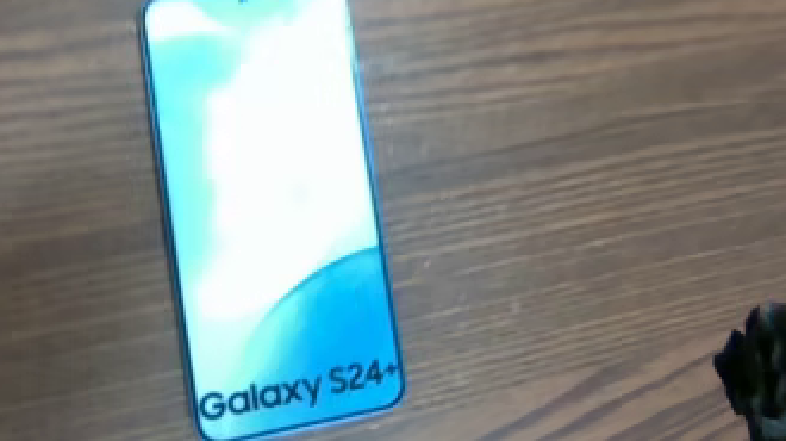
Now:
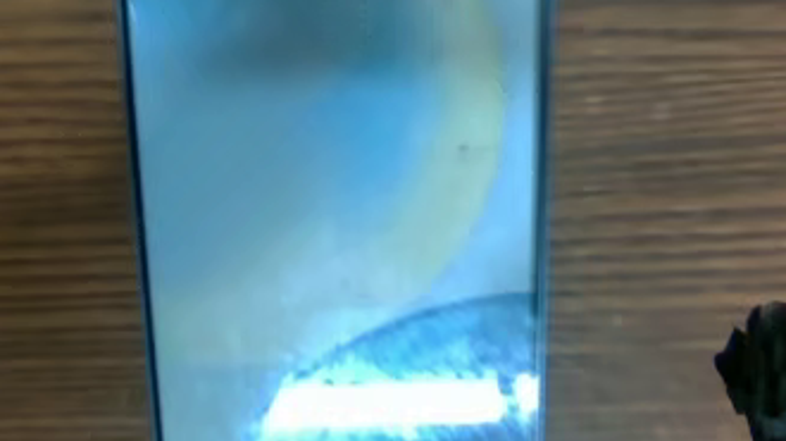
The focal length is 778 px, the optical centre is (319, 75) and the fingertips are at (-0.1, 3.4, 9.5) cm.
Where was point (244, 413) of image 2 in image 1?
[238, 344]
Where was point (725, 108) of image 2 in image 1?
[452, 143]
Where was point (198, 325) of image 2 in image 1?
[208, 293]
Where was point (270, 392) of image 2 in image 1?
[250, 329]
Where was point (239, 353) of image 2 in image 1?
[232, 306]
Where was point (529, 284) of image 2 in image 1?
[377, 242]
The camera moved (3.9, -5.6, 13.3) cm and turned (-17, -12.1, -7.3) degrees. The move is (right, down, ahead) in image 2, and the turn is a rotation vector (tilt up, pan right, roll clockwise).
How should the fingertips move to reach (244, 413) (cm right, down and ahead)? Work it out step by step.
In image 1: (238, 344)
Lens distortion: small
Without the rotation = (238, 344) rotated by (17, 12.1, 7.3) degrees = (386, 101)
Disparity in y = 101 - 413 = -312 px
Pixels from centre = 101 - 75 = 26 px
Depth = (focal length × move down - pixels from centre × move ahead) / disparity = (778 × (-5.6) - 26 × 13.3) / (-312) = (-4356.8 - 345.8) / (-312) = -4702.6 / (-312) = 15.1 cm
Right of the camera = (x - centre x) × depth / focal length = (244 - 319) × 15.1 / 778 = -1.5 cm
Down from the camera = (y - centre y) × depth / focal length = (413 - 75) × 15.1 / 778 = 6.6 cm
Offset = (right, down, depth) - fingertips = (-1.5, 6.6, 15.1) - (-0.1, 3.4, 9.5) = (-1.4, 3.2, 5.6) cm
Between the fingers? no
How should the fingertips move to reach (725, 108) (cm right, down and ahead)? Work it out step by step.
In image 1: (452, 143)
Lens distortion: small
Without the rotation = (452, 143) rotated by (17, 12.1, 7.3) degrees = (639, -65)
Disparity in y = -65 - 108 = -173 px
Pixels from centre = -65 - 75 = -140 px
Depth = (focal length × move down - pixels from centre × move ahead) / disparity = (778 × (-5.6) - (-140) × 13.3) / (-173) = (-4356.8 - (-1862)) / (-173) = -2494.8 / (-173) = 14.4 cm
Right of the camera = (x - centre x) × depth / focal length = (725 - 319) × 14.4 / 778 = 7.5 cm
Down from the camera = (y - centre y) × depth / focal length = (108 - 75) × 14.4 / 778 = 0.6 cm
Offset = (right, down, depth) - fingertips = (7.5, 0.6, 14.4) - (-0.1, 3.4, 9.5) = (7.6, -2.8, 4.9) cm
Between the fingers? no
